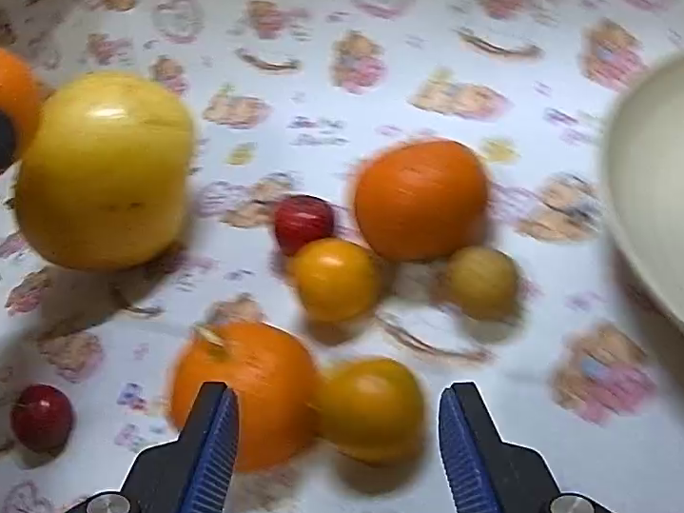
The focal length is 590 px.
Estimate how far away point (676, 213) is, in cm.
18.0
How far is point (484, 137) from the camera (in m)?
0.251
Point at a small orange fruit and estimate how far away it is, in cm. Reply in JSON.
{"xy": [334, 276], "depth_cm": 18.6}
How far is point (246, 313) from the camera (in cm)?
21.6
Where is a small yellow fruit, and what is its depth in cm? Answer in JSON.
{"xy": [481, 280], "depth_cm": 17.1}
